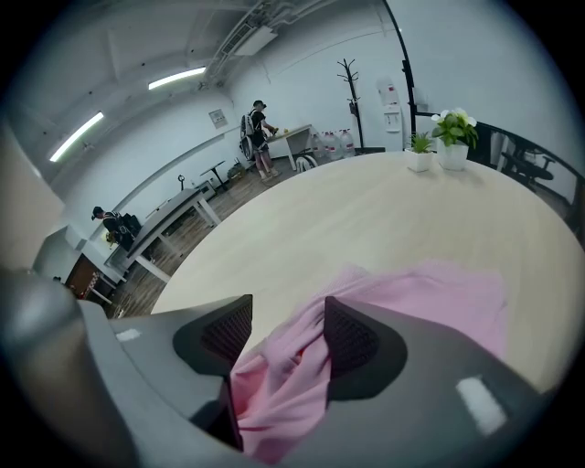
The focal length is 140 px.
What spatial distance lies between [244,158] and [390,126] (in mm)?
4163

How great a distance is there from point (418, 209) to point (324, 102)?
310.9cm

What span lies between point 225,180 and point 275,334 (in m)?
4.725

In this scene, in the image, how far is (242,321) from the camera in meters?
0.081

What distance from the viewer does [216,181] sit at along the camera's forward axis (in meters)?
3.841

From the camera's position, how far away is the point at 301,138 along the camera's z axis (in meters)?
3.015

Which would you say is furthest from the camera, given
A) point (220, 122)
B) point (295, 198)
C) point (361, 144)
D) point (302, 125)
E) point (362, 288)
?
point (220, 122)

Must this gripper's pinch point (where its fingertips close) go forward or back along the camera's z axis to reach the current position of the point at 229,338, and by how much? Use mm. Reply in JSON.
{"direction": "back", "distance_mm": 40}

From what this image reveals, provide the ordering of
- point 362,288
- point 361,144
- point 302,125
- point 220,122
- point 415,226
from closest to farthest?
point 362,288, point 415,226, point 361,144, point 302,125, point 220,122

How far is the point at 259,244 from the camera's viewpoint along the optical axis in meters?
0.242

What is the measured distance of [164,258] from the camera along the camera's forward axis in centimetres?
203.9

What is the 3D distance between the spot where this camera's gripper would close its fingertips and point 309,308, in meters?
0.045

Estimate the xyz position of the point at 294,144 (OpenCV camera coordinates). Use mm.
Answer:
(128, -2187, 3257)

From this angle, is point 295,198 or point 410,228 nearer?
point 410,228

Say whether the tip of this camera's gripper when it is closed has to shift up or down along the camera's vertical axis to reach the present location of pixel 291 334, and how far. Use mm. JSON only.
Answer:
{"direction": "down", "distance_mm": 48}

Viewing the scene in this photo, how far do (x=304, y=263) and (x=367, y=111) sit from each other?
2849mm

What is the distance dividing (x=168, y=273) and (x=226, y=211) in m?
1.420

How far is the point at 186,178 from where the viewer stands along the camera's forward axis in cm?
322.9

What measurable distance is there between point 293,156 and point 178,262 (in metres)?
3.474

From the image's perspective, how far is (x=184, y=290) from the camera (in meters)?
0.218

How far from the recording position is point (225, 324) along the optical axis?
0.212 feet

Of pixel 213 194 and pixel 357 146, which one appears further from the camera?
pixel 213 194

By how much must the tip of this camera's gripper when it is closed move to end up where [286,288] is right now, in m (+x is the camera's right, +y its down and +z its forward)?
(0.003, 0.019, 0.054)

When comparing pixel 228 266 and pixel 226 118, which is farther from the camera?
pixel 226 118

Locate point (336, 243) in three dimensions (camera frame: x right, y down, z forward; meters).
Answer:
(0.065, 0.020, 0.185)

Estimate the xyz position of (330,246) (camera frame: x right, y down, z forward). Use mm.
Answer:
(56, 24, 186)

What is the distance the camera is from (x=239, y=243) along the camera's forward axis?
0.871ft
